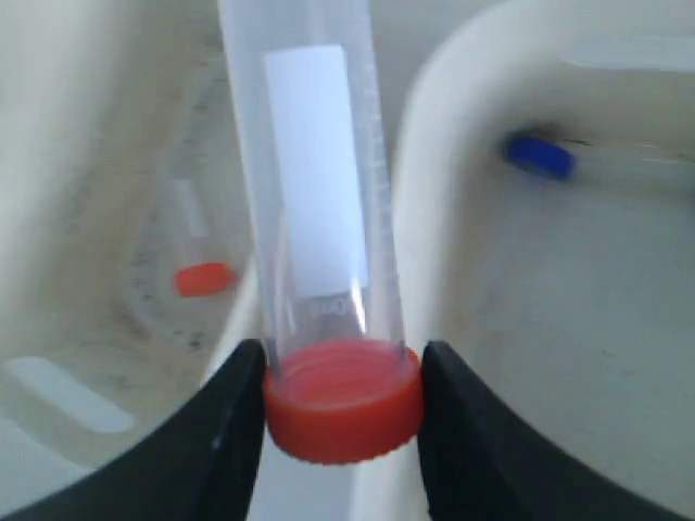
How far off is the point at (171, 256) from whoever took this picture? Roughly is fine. About 373 millimetres
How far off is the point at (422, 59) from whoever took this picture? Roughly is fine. About 338 millimetres
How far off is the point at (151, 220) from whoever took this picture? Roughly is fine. About 378 millimetres
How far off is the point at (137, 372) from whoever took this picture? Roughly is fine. About 325 millimetres
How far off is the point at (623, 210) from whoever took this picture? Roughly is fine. About 292 millimetres
